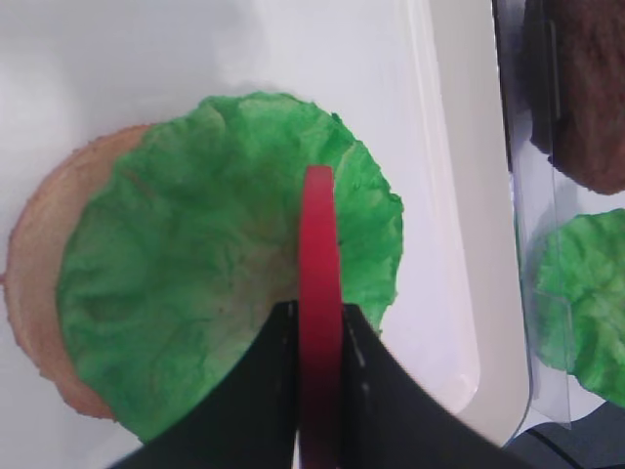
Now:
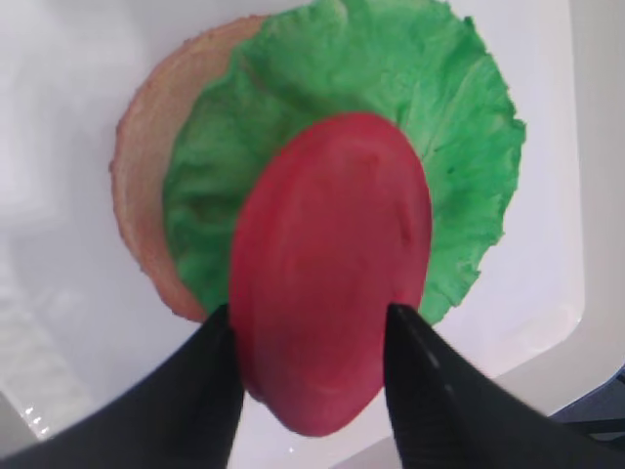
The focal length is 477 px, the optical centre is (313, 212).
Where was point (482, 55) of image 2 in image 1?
[353, 142]
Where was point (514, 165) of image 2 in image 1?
[398, 231]
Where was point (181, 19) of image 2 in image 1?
[68, 128]
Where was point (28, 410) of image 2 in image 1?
out of view
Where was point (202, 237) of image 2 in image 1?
[100, 338]
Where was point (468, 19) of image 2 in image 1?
[335, 115]
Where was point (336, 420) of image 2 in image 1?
out of view
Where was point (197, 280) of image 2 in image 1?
[99, 380]
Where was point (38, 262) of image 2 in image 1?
out of view
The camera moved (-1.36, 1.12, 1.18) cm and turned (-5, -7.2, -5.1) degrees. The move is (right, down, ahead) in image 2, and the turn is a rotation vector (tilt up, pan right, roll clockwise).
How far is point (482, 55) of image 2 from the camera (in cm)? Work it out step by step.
Match in image 1: (353, 142)
Lens distortion: small
Corrected for the turn = (353, 142) rotated by (5, 7.2, 5.1) degrees = (424, 104)
Disparity in x = 424 − 482 = -58 px
Pixels from centre = 424 − 313 = 111 px
Depth = (focal length × move right − pixels from centre × move ahead) ÷ disparity = (477 × (-1.36) − 111 × 1.18) ÷ (-58) = (-648.72 − 130.98) ÷ (-58) = -779.7 ÷ (-58) = 13.4 cm
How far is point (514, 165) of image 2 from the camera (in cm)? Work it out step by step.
Match in image 1: (398, 231)
Lens distortion: small
Corrected for the turn = (398, 231) rotated by (5, 7.2, 5.1) degrees = (461, 200)
Disparity in x = 461 − 514 = -53 px
Pixels from centre = 461 − 313 = 148 px
Depth = (focal length × move right − pixels from centre × move ahead) ÷ disparity = (477 × (-1.36) − 148 × 1.18) ÷ (-53) = (-648.72 − 174.64) ÷ (-53) = -823.36 ÷ (-53) = 15.5 cm
